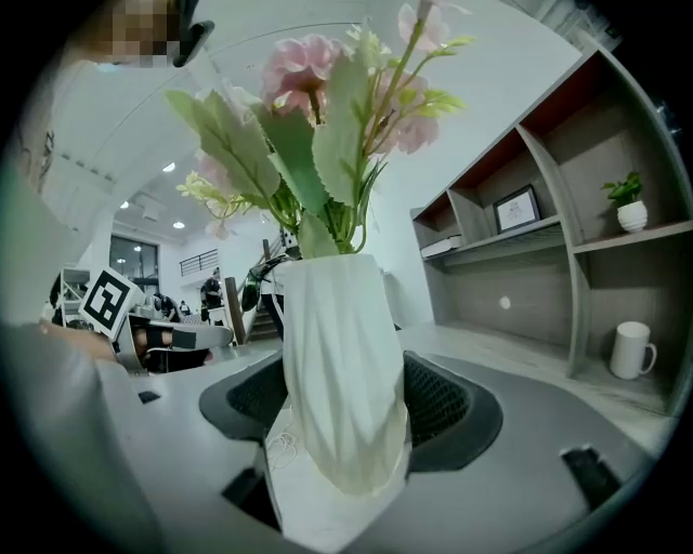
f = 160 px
How far does the white vase at pixel 339,345 lie from the point of view of this shot? In centimetres, please. Just the number. 6.8
How far does the spot at 341,170 lie from the point of view of this shot? In centimetres, please. Just the number. 7.0
How far does the spot at 474,358 lie from the point of view of this shot? In centimetres, please. Just the number. 38.4
